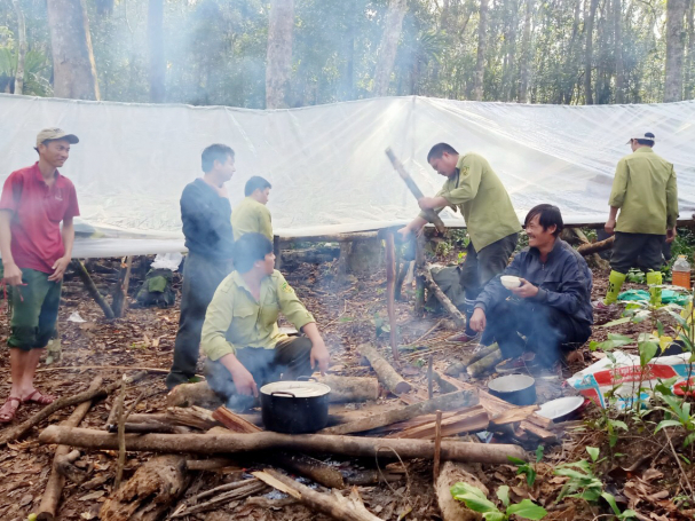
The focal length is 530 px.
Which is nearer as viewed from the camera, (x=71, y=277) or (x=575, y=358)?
(x=575, y=358)

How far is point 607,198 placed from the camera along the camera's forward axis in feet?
17.2

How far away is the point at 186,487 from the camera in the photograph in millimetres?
2640

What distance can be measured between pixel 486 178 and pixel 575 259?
1074 mm

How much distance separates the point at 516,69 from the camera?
880 inches

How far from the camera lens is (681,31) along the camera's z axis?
36.5ft

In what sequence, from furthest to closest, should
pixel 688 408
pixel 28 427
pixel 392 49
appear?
1. pixel 392 49
2. pixel 28 427
3. pixel 688 408

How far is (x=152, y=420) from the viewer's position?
2830 mm

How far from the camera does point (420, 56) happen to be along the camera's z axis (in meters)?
19.3

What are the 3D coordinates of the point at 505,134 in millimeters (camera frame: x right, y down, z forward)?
(1571, -1255, 5353)

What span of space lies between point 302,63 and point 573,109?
14.7 m

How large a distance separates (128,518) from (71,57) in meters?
7.33

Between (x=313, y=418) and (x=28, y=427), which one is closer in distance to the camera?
(x=313, y=418)

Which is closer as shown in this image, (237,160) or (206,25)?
(237,160)

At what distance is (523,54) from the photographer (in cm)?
1801

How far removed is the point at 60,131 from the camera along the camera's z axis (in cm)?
357

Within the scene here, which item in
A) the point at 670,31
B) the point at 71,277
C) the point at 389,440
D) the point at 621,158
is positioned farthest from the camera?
the point at 670,31

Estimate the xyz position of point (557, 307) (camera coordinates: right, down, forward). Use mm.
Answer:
(1448, 325, 3729)

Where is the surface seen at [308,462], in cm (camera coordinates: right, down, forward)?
(-20, 102, 270)

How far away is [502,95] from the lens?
21992 millimetres

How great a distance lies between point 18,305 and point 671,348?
13.6 feet

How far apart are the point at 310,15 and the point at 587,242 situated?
541 inches

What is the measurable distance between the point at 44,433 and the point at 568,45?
2164 cm
